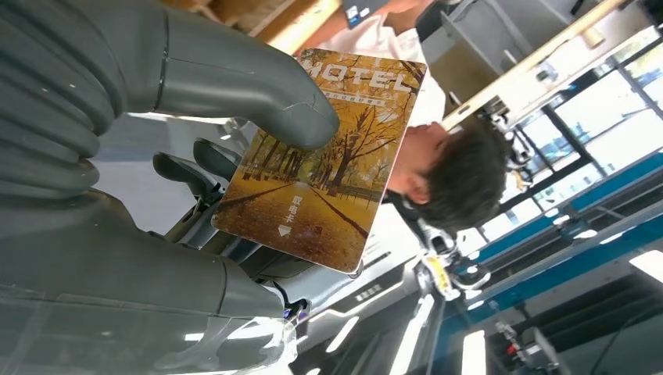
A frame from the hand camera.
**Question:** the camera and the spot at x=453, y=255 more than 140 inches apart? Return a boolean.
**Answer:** false

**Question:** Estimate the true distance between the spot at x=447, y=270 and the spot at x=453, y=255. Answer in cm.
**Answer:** 14.7 centimeters

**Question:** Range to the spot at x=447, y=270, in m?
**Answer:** 2.127 meters

